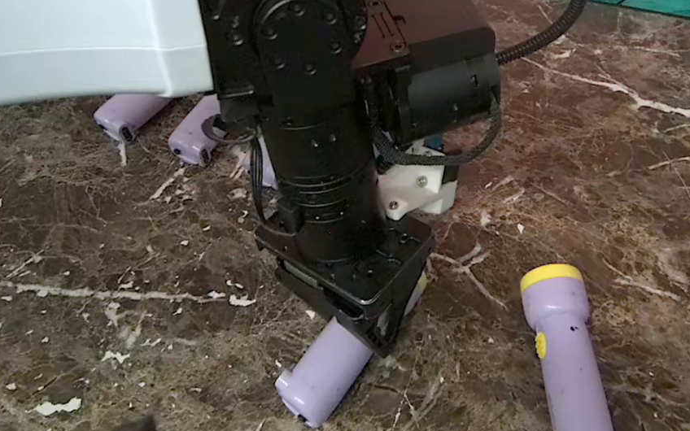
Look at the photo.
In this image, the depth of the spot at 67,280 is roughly 0.499 metres.
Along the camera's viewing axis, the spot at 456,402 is 0.389 metres out.
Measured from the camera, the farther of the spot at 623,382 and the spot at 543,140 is the spot at 543,140.
